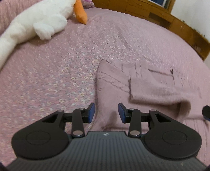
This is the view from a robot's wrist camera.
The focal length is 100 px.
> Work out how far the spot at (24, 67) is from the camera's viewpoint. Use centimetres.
22
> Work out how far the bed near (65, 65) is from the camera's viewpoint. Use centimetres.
27
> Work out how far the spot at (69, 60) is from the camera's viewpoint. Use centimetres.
28
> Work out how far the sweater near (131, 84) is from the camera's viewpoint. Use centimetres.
24
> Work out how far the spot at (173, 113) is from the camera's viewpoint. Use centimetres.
19
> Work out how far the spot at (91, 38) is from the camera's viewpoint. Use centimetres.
41
